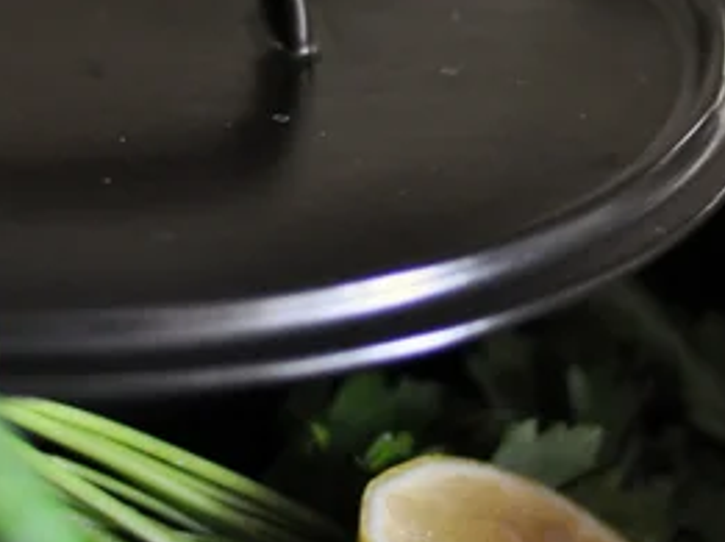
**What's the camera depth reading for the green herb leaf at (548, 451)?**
around 59.6 centimetres

